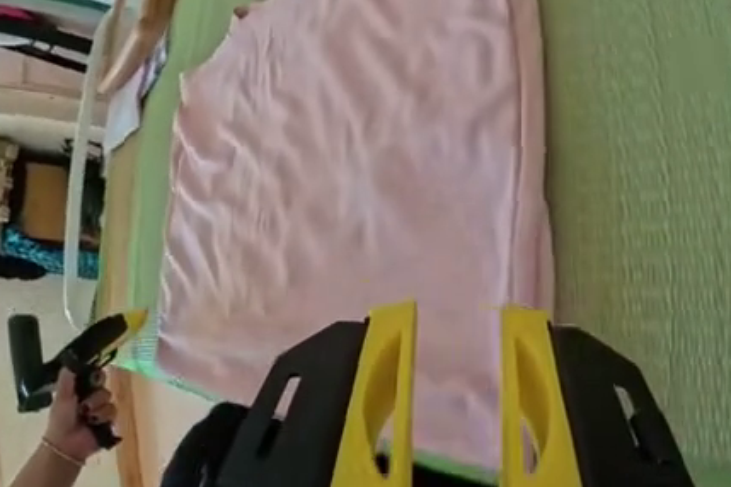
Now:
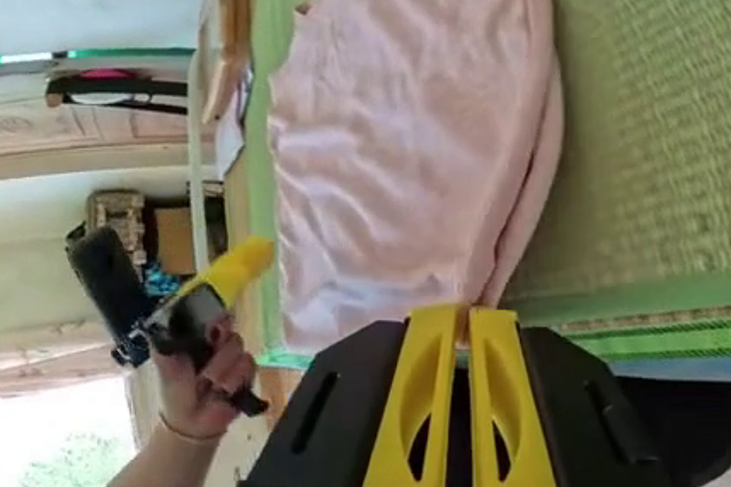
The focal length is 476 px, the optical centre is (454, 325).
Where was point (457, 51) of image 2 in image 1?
[424, 134]
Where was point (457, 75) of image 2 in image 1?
[419, 160]
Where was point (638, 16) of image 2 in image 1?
[627, 186]
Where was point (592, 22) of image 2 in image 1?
[577, 172]
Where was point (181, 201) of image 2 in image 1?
[56, 160]
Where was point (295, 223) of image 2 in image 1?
[187, 244]
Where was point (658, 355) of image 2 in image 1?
out of view
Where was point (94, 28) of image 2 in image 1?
out of view
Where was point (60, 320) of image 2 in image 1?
out of view
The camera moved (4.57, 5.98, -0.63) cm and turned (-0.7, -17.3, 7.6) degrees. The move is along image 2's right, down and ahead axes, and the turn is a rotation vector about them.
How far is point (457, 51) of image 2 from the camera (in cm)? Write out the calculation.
Match in image 1: (424, 134)
Lens distortion: too large to triangulate
Depth ~ 28.5 cm
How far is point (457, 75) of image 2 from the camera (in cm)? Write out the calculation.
Match in image 1: (419, 160)
Lens distortion: too large to triangulate
Depth ~ 28.9 cm
